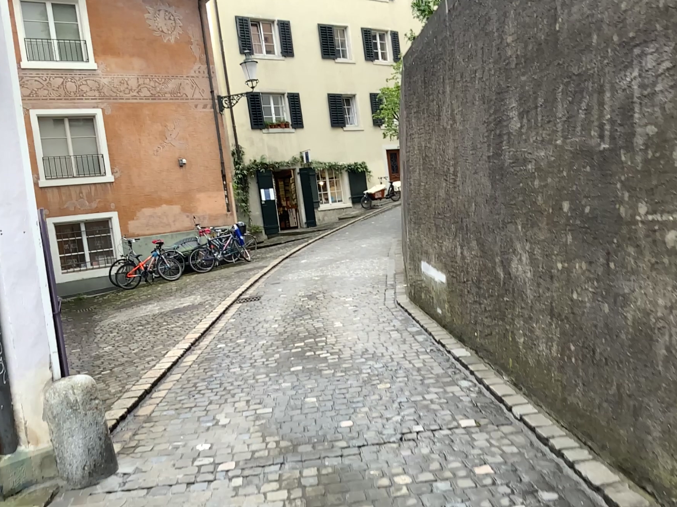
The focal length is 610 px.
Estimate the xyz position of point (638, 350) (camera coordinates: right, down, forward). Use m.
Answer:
(1.27, 0.41, 2.63)

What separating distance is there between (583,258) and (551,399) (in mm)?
898

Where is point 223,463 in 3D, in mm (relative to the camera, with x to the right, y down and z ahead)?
(-648, 1182, 3449)

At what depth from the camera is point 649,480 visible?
2583 mm

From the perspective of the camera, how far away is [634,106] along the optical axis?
2592 mm

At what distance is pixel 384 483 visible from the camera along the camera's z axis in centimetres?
306

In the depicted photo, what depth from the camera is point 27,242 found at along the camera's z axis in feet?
10.7

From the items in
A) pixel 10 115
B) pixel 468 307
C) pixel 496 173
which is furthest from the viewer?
pixel 468 307

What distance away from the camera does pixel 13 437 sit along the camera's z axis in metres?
3.14

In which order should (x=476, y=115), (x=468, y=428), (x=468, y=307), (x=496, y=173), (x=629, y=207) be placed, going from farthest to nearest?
(x=468, y=307)
(x=476, y=115)
(x=496, y=173)
(x=468, y=428)
(x=629, y=207)

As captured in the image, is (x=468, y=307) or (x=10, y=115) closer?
(x=10, y=115)

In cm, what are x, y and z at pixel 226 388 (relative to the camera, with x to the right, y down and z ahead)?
(-89, 107, 484)

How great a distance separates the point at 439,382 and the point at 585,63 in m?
2.46

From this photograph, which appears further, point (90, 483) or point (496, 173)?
point (496, 173)

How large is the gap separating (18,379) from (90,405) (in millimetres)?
391

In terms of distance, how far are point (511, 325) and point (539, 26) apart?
6.08ft

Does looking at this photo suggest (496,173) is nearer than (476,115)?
Yes

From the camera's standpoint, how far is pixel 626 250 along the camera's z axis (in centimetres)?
269

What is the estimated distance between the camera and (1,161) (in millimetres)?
3142

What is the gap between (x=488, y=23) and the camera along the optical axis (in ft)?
14.0

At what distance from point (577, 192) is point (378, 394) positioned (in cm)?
208

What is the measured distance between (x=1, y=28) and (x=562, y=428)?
3.66 m

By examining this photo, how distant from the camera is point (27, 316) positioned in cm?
322
